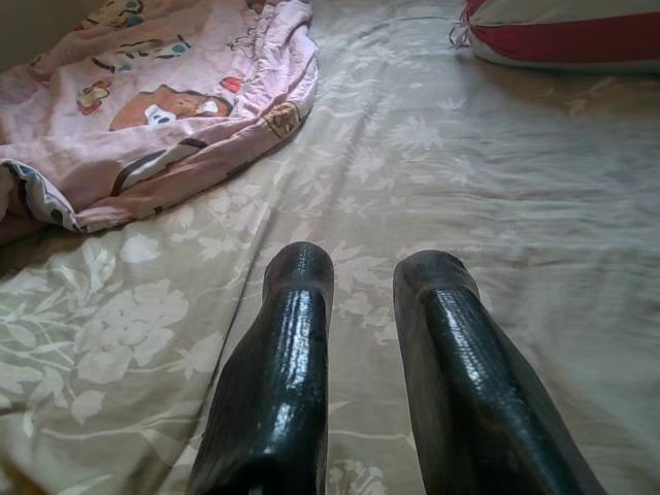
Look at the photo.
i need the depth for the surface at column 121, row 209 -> ~53.0cm
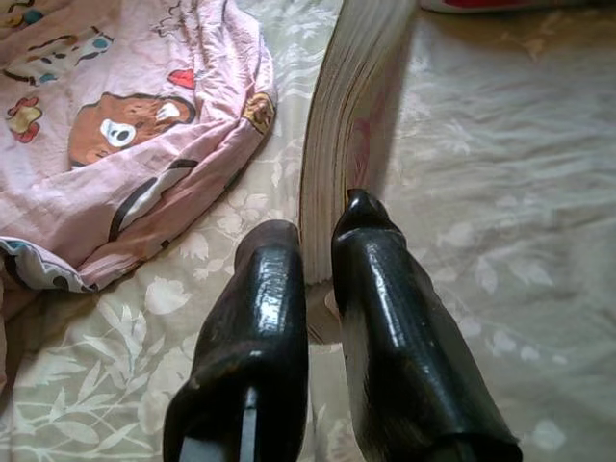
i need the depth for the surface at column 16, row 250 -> ~37.4cm
